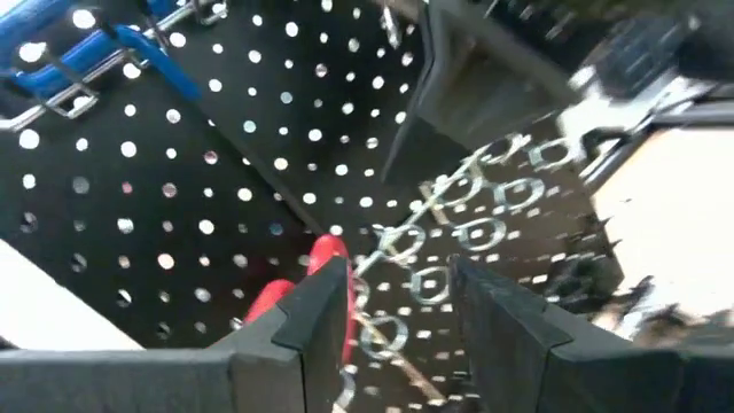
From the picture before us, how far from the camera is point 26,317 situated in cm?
17.0

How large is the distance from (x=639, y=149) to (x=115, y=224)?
0.608 m

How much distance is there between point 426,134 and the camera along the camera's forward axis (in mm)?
148

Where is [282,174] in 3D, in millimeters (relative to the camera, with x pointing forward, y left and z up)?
(204, 48, 19)

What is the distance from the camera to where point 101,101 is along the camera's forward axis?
0.535 ft

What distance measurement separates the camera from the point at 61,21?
142mm

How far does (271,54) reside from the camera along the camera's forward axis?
0.194m

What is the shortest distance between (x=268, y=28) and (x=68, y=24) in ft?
0.276

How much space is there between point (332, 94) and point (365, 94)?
21 mm

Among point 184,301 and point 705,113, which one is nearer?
point 184,301

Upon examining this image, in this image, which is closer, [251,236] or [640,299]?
[251,236]

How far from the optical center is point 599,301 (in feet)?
1.123

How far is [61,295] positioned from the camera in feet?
0.562

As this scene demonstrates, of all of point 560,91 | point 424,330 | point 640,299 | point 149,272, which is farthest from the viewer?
point 640,299

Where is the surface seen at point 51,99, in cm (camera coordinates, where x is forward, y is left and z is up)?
(14.8, 12.8, 4.4)

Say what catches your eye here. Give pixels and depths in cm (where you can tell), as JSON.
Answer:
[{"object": "blue T-handle key", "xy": [86, 62], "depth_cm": 14.7}, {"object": "red handle", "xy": [268, 297]}]

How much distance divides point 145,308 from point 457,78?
180 mm

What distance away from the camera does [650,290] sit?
0.312m
